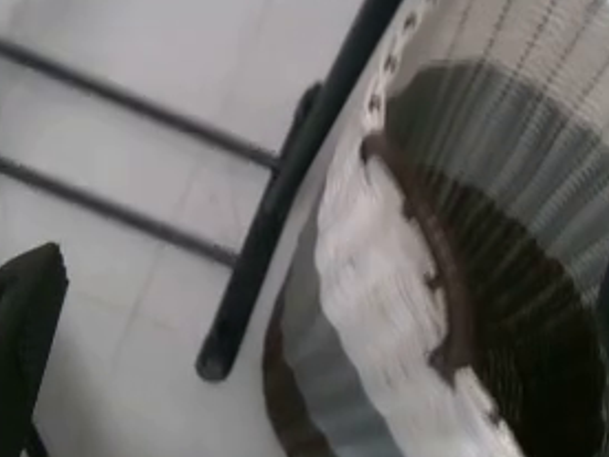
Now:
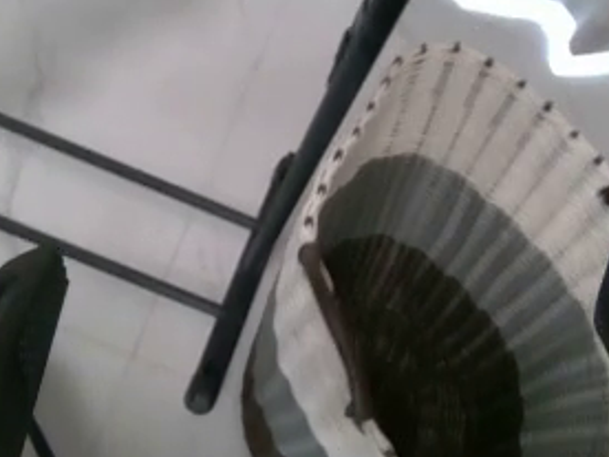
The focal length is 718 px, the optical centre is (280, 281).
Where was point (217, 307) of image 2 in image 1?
[233, 258]
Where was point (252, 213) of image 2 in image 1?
[273, 150]
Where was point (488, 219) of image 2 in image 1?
[570, 141]
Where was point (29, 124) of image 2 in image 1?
[14, 44]
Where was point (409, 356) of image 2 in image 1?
hidden
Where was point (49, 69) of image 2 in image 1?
out of view
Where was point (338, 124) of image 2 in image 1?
out of view
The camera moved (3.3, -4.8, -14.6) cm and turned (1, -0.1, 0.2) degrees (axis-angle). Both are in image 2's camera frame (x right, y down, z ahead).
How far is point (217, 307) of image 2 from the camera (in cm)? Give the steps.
In image 1: (233, 258)
Lens distortion: small
Corrected for the turn = (233, 258) rotated by (-1, 0.1, -0.2) degrees = (234, 271)
Shift in y = 271 - 307 = -36 px
Pixels from centre = 271 - 281 = -10 px
Depth = (focal length * move down - pixels from centre * move ahead) / shift = (718 * (-4.8) - (-10) * (-14.6)) / (-36) = (-3446.4 - 146) / (-36) = -3592.4 / (-36) = 99.8 cm
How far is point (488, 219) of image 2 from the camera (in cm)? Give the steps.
In image 1: (570, 141)
Lens distortion: small
Corrected for the turn = (570, 141) rotated by (-1, 0.1, -0.2) degrees = (570, 153)
Shift in x = 570 - 488 = 82 px
Pixels from centre = 570 - 280 = 290 px
Depth = (focal length * move right - pixels from centre * move ahead) / shift = (718 * 3.3 - 290 * (-14.6)) / 82 = (2369.4 - (-4234)) / 82 = 6603.4 / 82 = 80.5 cm
